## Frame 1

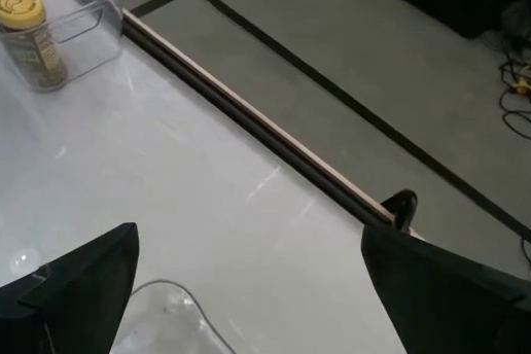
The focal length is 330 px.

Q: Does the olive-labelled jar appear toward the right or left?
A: left
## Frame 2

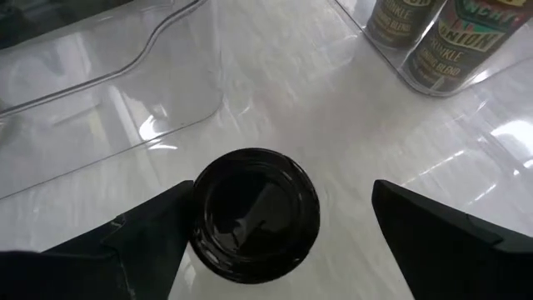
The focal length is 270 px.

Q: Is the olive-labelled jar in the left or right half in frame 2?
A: right
